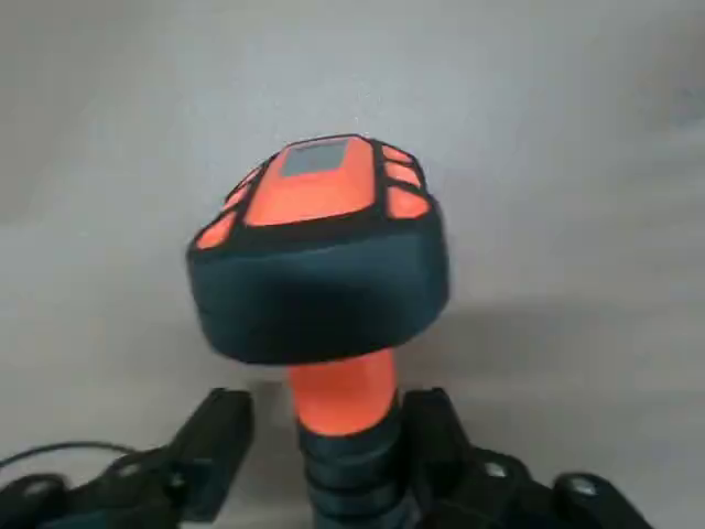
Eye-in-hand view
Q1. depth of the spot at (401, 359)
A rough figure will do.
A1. 187 mm

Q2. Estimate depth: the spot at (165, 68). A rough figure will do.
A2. 181 mm

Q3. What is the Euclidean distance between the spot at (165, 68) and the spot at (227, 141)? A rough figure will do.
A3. 41 mm

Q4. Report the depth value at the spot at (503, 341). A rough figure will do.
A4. 186 mm

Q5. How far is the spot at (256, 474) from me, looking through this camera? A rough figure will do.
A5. 193 mm

